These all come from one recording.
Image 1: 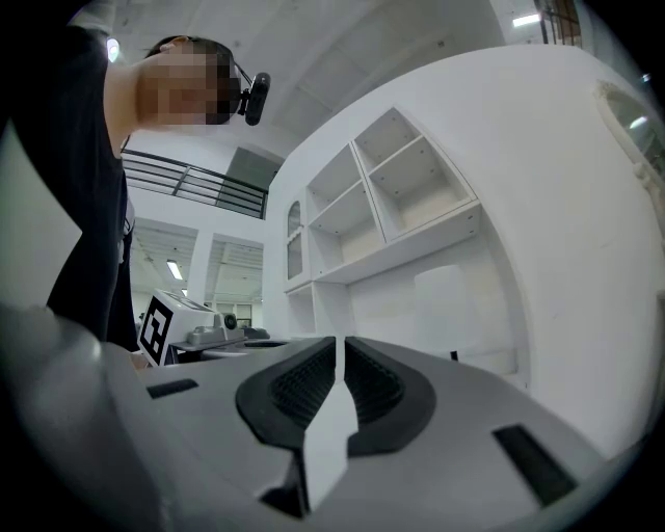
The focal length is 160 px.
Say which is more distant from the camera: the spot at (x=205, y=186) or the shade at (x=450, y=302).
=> spot at (x=205, y=186)
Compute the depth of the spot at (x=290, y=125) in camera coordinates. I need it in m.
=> 3.17
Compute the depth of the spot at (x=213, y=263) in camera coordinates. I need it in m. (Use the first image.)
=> 2.48
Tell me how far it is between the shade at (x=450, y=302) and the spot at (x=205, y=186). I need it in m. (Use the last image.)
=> 3.11
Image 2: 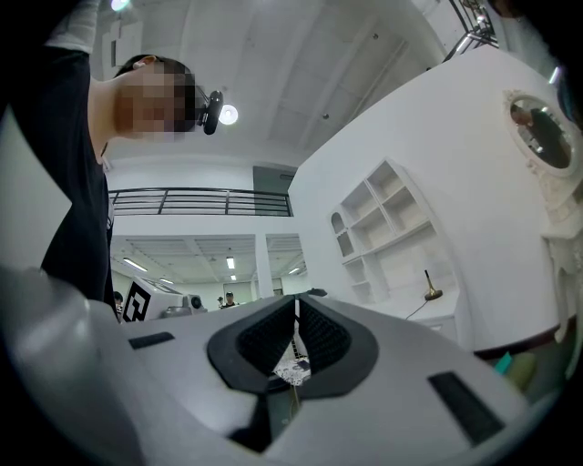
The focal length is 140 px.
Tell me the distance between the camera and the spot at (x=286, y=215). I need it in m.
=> 3.28
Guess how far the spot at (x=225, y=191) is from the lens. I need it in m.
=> 2.84
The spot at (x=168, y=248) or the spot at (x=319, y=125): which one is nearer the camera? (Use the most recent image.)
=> spot at (x=168, y=248)
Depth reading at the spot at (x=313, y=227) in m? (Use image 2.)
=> 2.37
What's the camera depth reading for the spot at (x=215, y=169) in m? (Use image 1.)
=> 2.15
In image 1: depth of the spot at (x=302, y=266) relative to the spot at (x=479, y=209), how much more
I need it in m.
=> 0.49
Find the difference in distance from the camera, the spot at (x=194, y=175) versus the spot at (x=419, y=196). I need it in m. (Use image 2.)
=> 2.00
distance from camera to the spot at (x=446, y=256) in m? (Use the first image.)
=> 0.55
